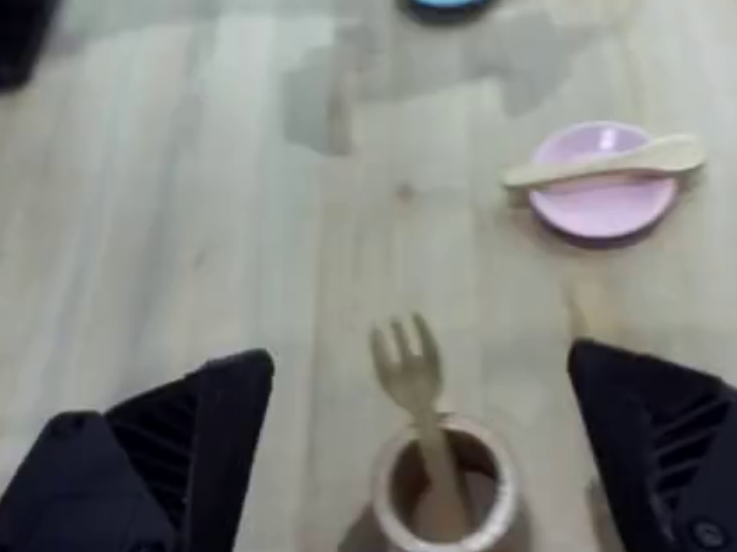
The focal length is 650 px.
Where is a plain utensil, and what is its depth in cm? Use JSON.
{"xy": [670, 155], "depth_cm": 35.0}
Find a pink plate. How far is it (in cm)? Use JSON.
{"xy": [599, 208], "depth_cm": 35.7}
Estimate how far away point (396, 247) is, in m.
0.38
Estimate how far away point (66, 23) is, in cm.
53.2
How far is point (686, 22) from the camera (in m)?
0.41
